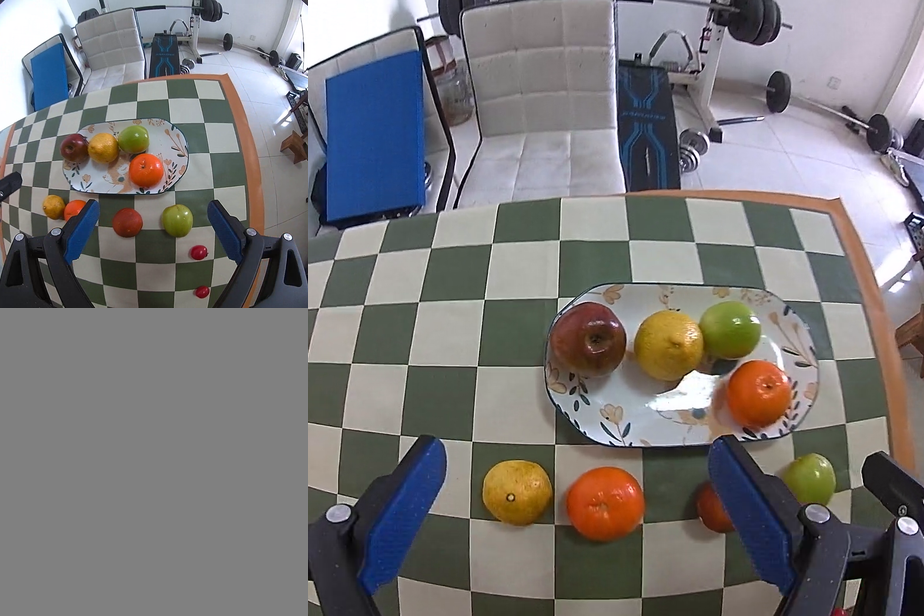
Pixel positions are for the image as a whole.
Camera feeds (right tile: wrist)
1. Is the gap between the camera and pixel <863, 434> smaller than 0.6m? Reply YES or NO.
YES
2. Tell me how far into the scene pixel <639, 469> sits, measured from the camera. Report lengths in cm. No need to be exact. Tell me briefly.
The depth of pixel <639, 469> is 30cm.
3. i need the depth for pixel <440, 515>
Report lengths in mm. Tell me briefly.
Relative to the camera, pixel <440, 515> sits at a depth of 265mm.
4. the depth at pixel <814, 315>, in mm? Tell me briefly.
Pixel <814, 315> is at a depth of 391mm.
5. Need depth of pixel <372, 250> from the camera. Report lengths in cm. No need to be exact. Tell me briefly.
Pixel <372, 250> lies at roughly 39cm from the camera.
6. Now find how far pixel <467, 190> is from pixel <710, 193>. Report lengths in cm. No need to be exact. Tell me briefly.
The estimated distance from pixel <467, 190> to pixel <710, 193> is 63cm.
